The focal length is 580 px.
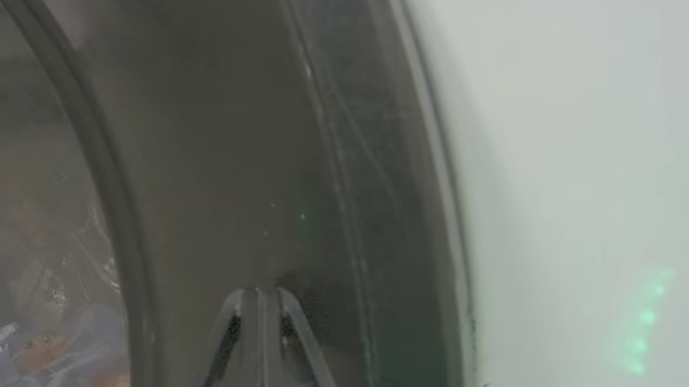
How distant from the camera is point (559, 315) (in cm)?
9.8

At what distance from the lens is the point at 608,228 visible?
0.311ft

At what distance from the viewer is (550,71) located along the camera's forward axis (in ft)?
0.301

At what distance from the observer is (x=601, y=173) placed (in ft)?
0.307

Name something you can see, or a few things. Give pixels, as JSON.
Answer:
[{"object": "clothes", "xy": [70, 359]}]

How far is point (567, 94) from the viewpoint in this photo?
92 millimetres

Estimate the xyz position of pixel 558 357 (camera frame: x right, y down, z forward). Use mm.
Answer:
(34, 26, 99)

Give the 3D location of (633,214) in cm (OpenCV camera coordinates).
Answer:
(4.2, 0.3, 9.4)

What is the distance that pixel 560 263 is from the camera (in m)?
0.096

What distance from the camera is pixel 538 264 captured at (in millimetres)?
97

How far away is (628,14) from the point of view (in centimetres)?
9.0
